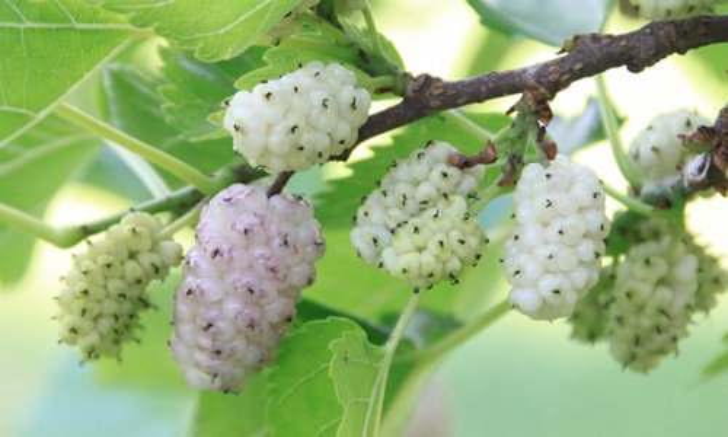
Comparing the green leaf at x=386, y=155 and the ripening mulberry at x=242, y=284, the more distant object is the green leaf.
